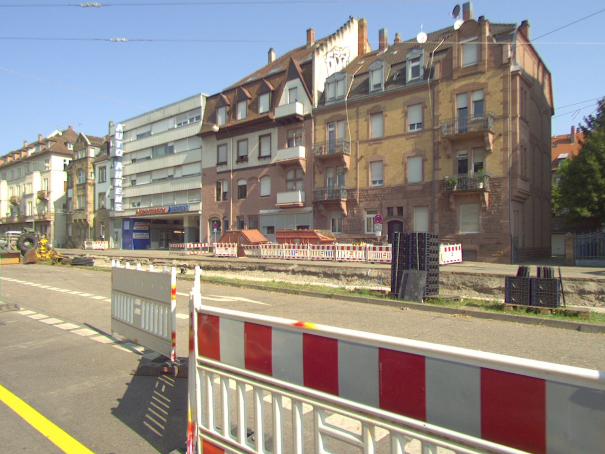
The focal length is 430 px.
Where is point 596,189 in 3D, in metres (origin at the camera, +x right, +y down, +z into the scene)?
(27.70, -3.41, 41.82)

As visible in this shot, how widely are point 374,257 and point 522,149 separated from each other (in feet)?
36.2

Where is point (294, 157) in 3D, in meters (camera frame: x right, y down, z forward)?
(-0.64, -5.53, 35.34)

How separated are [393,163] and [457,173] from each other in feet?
14.7

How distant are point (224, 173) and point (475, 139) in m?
23.6

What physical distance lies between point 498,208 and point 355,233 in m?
10.1

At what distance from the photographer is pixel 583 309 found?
662cm

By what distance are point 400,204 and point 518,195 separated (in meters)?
7.30

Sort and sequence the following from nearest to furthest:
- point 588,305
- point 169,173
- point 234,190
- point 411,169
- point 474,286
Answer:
point 588,305, point 474,286, point 411,169, point 234,190, point 169,173

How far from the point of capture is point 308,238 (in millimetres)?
29588

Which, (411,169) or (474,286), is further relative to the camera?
(411,169)

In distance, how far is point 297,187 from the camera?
36.3 m

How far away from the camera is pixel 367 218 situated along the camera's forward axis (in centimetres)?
3195

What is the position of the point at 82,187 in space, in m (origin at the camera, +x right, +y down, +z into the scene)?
(-31.06, -5.43, 59.86)

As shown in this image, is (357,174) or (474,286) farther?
(357,174)

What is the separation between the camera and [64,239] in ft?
233

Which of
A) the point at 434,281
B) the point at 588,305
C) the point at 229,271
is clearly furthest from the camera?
the point at 229,271

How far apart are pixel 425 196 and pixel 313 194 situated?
928 centimetres

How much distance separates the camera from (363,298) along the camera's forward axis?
880 cm

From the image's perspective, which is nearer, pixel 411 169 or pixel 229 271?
pixel 229 271

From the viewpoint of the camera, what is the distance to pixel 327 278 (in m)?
19.4

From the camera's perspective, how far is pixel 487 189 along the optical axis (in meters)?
25.9

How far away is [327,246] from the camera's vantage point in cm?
2748
